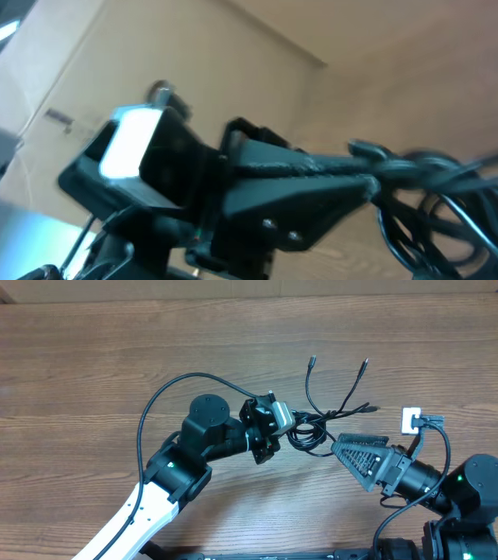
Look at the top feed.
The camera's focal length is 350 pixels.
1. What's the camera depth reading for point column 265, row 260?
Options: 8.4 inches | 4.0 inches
8.4 inches
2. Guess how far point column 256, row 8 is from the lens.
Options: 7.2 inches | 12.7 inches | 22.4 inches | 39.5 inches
39.5 inches
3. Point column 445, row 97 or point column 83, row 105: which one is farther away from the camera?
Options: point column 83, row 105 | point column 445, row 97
point column 83, row 105
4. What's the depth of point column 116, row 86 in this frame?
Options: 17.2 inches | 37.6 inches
37.6 inches
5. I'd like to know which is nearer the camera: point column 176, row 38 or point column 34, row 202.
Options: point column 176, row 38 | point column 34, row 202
point column 34, row 202
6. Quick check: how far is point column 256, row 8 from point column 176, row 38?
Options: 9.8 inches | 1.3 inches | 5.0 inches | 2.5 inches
9.8 inches
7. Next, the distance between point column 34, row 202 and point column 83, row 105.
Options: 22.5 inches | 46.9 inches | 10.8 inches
10.8 inches
